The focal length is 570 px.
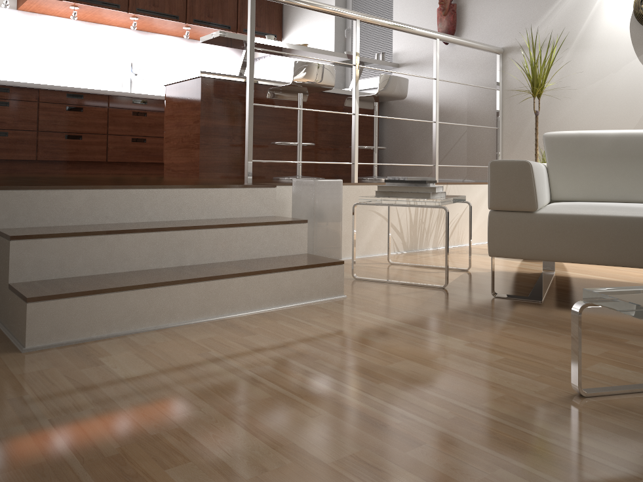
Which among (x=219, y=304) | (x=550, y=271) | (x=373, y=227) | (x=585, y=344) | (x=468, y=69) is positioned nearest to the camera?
(x=585, y=344)

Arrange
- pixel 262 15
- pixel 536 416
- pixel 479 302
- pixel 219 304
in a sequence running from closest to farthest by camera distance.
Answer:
pixel 536 416
pixel 219 304
pixel 479 302
pixel 262 15

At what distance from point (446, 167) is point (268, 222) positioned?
8.96ft

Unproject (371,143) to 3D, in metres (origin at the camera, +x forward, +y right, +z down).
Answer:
(5.25, 0.47, -0.90)

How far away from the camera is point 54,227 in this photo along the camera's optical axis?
6.91 feet

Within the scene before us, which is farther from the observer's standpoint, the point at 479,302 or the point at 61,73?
the point at 61,73

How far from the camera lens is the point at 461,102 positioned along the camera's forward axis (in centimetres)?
464

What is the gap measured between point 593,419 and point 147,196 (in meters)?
1.77

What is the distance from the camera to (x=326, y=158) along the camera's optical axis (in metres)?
4.93

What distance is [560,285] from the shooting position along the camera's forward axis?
109 inches

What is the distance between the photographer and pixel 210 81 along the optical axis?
4.14 m

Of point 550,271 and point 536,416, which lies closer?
point 536,416

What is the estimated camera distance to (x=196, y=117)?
4165 millimetres

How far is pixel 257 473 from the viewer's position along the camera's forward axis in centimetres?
107

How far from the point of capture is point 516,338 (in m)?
1.90

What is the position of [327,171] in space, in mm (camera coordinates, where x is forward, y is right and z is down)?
(4943, 51, -603)

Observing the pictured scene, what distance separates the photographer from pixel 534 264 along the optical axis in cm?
339

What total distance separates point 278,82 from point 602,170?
264 centimetres

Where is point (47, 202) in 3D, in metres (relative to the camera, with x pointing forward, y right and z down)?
(2.13, -1.02, -0.14)

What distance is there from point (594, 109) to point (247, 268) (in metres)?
2.84

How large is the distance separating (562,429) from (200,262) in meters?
1.44

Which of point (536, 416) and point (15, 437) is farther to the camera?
point (536, 416)

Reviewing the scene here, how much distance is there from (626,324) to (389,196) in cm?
114
